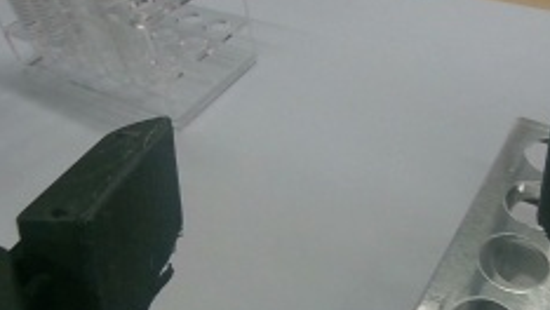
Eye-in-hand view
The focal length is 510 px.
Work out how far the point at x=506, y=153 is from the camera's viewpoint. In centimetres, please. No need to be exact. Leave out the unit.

16

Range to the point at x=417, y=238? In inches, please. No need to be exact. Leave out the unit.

9

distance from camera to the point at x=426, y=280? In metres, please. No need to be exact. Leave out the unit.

0.22

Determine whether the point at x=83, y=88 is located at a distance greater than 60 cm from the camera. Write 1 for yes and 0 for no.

0

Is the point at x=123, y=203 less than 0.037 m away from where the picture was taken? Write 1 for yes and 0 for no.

0

